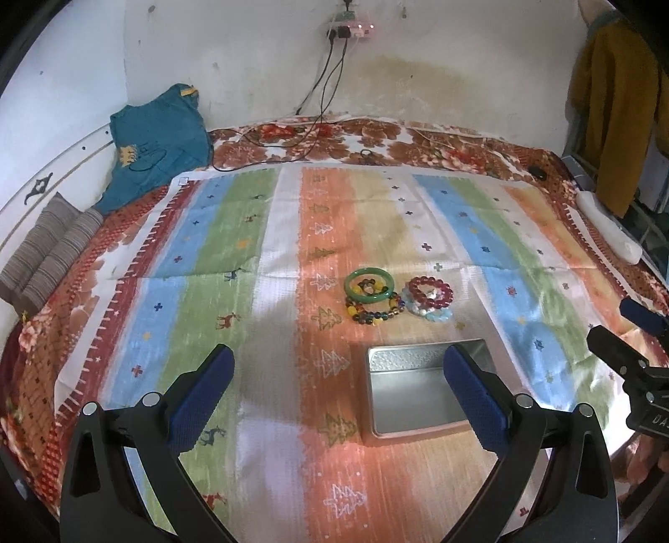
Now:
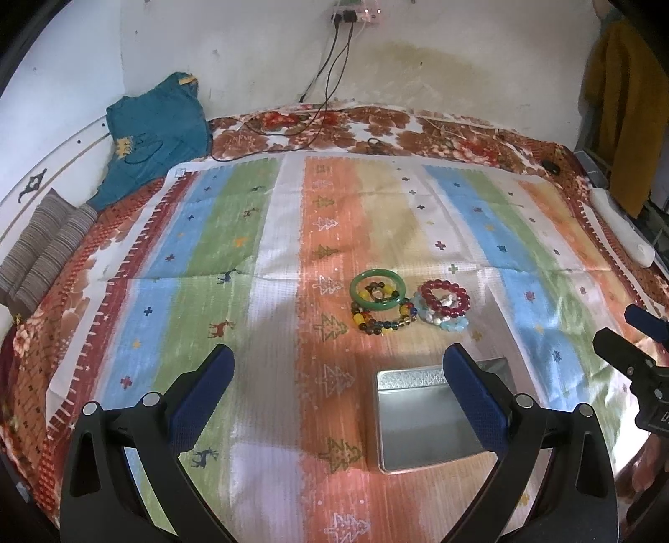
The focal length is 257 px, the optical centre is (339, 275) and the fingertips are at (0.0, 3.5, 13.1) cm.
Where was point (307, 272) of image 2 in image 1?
[305, 270]
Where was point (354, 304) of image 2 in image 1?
[347, 299]
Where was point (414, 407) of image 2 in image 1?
[403, 387]
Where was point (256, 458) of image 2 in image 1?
[260, 434]
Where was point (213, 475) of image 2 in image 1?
[220, 452]
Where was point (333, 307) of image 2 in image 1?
[329, 301]
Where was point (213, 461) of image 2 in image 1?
[221, 438]
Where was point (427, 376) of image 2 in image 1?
[414, 359]
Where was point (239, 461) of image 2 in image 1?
[245, 436]
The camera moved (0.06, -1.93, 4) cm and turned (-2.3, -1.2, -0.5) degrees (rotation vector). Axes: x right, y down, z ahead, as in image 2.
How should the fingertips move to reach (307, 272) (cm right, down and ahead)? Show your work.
In image 1: (305, 270)
Lens distortion: too large to triangulate
Depth ≈ 36.3 cm
Right of the camera = (x − centre x) × depth / focal length = (307 − 339) × 36.3 / 257 = -4.5 cm
Down from the camera = (y − centre y) × depth / focal length = (272 − 275) × 36.3 / 257 = -0.4 cm
Offset = (right, down, depth) − fingertips = (-4.5, -0.4, 36.3) − (0.0, 3.5, 13.1) = (-4.5, -3.9, 23.2) cm
Would the fingertips close on that exact spot? no
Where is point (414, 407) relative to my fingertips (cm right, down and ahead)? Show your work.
In image 1: (403, 387)
Lens distortion: too large to triangulate
Depth ≈ 24.0 cm
Right of the camera ≈ 8.0 cm
Down from the camera ≈ 14.0 cm
Offset = (right, down, depth) − fingertips = (8.0, 14.0, 24.0) − (0.0, 3.5, 13.1) = (8.0, 10.5, 10.9) cm
Would the fingertips close on that exact spot? no
